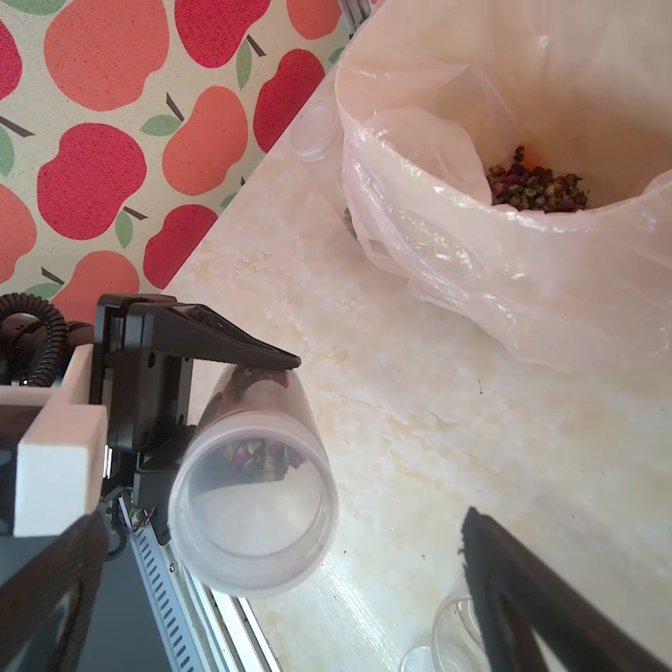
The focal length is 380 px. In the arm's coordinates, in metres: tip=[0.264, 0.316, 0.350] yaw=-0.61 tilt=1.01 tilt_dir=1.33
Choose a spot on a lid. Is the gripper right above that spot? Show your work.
Lid: at (252, 524)
Where the gripper would land: (335, 534)
Gap right in the image ≈ -0.027 m
Gap up in the image ≈ 0.002 m
Image right, in the arm's axes = (cos(yaw), sin(yaw)) = (cos(-0.61), sin(-0.61)) = (0.820, -0.573)
Image up, in the arm's axes = (-sin(yaw), cos(yaw)) = (0.573, 0.820)
Move = gap right · image right + gap up · image up = -0.027 · (0.820, -0.573) + 0.002 · (0.573, 0.820) = (-0.021, 0.017) m
Target = tip + move = (0.264, 0.316) + (-0.021, 0.017) = (0.243, 0.333) m
Length of the move = √((-0.021)² + 0.017²) = 0.027 m
Lined up (within 0.02 m)? 0.027 ≥ 0.02, so no
